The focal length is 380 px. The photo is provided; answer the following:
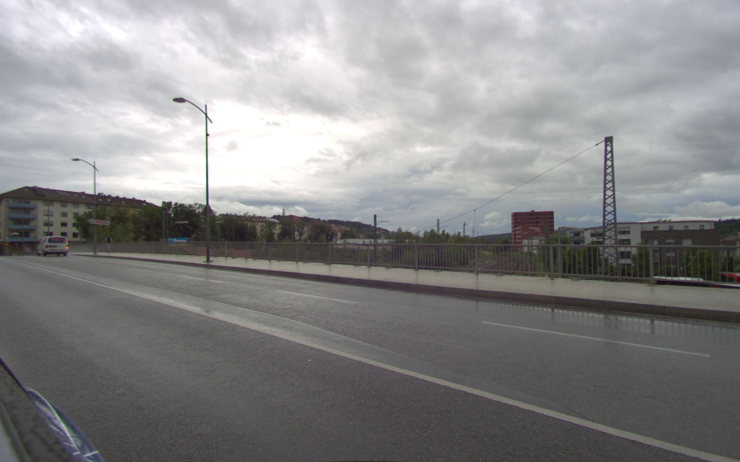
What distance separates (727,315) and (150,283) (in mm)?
14725

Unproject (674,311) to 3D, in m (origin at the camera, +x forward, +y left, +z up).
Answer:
(7.30, -5.90, -1.51)

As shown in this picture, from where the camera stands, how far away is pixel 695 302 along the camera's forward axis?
7.63 metres

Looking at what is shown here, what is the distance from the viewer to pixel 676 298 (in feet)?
26.4

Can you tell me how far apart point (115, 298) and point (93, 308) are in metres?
1.29

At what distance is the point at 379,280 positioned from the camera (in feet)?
40.6

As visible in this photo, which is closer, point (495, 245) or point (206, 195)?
point (495, 245)

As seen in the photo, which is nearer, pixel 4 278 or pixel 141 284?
pixel 141 284

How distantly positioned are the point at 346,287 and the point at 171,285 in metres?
5.49

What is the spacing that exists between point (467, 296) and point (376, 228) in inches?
2595

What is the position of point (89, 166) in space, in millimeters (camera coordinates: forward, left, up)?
(36149, 25860, 5816)

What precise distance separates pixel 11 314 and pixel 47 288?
452cm

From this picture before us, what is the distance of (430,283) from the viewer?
11408 mm

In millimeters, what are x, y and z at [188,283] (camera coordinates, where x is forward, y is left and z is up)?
(12790, 5845, -1724)

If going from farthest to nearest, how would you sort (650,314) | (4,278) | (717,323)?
(4,278) → (650,314) → (717,323)

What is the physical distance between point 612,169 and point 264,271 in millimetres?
21596

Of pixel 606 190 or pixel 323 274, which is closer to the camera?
pixel 323 274

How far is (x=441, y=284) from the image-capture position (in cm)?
1130

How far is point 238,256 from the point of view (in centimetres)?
2359

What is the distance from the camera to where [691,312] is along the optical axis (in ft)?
23.4

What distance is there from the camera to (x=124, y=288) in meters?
11.3

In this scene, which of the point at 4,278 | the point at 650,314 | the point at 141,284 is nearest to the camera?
the point at 650,314

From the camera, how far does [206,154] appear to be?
21.4 meters
